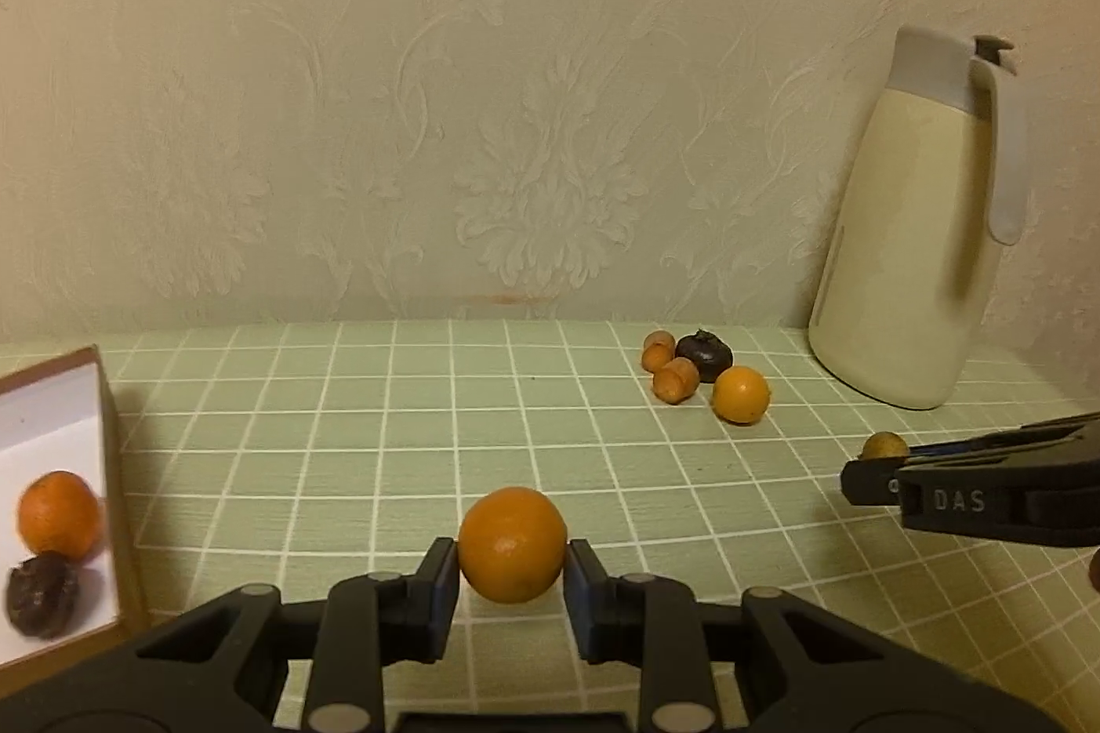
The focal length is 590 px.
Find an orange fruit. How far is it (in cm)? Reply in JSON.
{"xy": [512, 538], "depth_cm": 14.5}
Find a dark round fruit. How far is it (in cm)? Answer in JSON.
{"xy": [704, 347], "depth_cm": 35.7}
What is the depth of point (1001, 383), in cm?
41.1
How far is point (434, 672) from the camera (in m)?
0.190
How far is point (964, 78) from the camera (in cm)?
23.6
